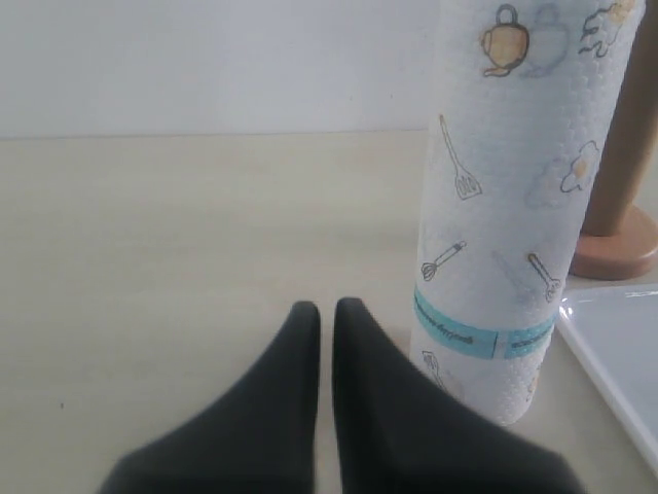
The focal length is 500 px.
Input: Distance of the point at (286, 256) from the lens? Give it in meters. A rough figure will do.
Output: 0.44
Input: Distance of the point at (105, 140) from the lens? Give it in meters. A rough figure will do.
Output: 0.65
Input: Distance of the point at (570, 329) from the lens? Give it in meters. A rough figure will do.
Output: 0.36
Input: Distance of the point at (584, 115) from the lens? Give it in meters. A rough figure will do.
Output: 0.20
